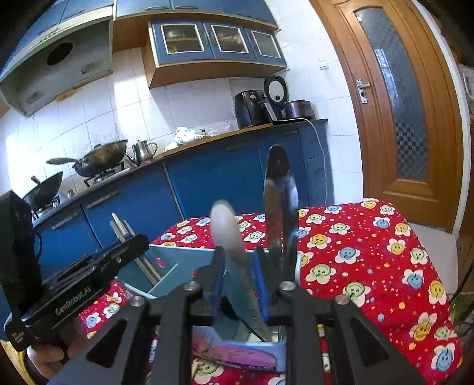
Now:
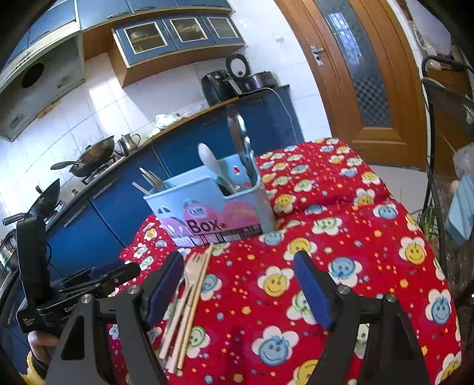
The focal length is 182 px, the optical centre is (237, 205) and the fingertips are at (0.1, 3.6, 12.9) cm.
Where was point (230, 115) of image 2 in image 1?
[271, 175]
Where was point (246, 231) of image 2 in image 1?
[250, 367]
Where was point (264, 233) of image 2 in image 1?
[278, 373]
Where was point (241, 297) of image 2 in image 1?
out of view
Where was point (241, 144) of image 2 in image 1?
[283, 233]
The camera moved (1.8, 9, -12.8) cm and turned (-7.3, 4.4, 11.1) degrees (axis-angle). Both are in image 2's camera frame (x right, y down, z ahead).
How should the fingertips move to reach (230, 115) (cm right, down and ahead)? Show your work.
Match in image 1: (271, 175)
Lens distortion: too large to triangulate
Depth by eye ≈ 23.1 cm
Right of the camera ≈ -1.0 cm
Down from the camera ≈ -12.5 cm
From the fingertips = (right, down, depth) − fingertips = (-1.0, -12.5, 23.1) − (0.1, 3.6, 12.9) = (-1.1, -16.1, 10.2) cm
Between the fingers? no
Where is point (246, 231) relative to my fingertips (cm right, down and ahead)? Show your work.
Match in image 1: (250, 367)
Lens distortion: too large to triangulate
Depth by eye ≈ 26.4 cm
Right of the camera = (x − centre x) × depth ÷ focal length = (246 − 237) × 26.4 ÷ 182 = 1.3 cm
Down from the camera = (y − centre y) × depth ÷ focal length = (231 − 205) × 26.4 ÷ 182 = 3.8 cm
From the fingertips = (right, down, depth) − fingertips = (1.3, 3.8, 26.4) − (0.1, 3.6, 12.9) = (1.2, 0.2, 13.5) cm
Between the fingers? no
